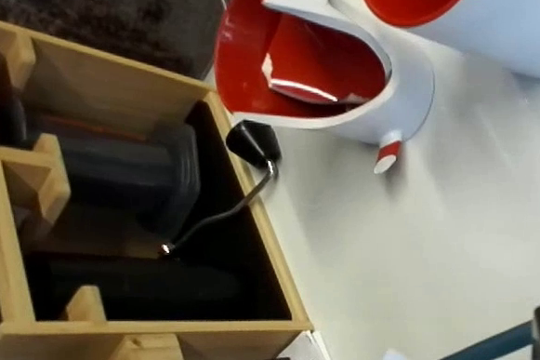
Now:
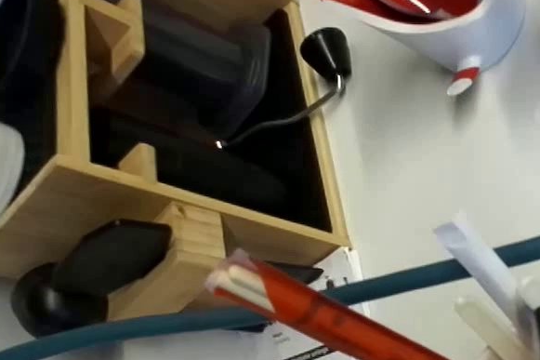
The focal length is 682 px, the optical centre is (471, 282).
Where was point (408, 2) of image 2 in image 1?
[318, 96]
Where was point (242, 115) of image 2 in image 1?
[182, 215]
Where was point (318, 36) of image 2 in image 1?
[241, 128]
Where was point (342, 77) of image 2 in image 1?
[272, 162]
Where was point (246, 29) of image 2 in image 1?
[170, 130]
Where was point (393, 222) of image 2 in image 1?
[348, 300]
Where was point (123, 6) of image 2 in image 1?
[39, 149]
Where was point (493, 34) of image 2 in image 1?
[408, 108]
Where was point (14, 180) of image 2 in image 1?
out of view
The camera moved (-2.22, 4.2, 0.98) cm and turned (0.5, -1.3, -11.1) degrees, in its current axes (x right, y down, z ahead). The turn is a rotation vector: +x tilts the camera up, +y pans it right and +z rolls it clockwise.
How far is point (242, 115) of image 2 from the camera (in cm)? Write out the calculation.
In image 1: (182, 215)
Lens distortion: small
Without the rotation = (182, 215) rotated by (-0.5, 1.3, 11.1) degrees = (218, 169)
Disparity in y = 169 - 115 = 54 px
Pixels from centre = 169 - 282 = -113 px
Depth = (focal length * move down - pixels from centre * move ahead) / disparity = (682 * 4.2 - (-113) * 0.98) / 54 = (2864.4 - (-110.74)) / 54 = 2975.14 / 54 = 55.1 cm
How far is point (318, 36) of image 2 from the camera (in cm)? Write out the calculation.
In image 1: (241, 128)
Lens distortion: small
Without the rotation = (241, 128) rotated by (-0.5, 1.3, 11.1) degrees = (291, 96)
Disparity in y = 96 - 36 = 60 px
Pixels from centre = 96 - 282 = -186 px
Depth = (focal length * move down - pixels from centre * move ahead) / disparity = (682 * 4.2 - (-186) * 0.98) / 60 = (2864.4 - (-182.28)) / 60 = 3046.68 / 60 = 50.8 cm
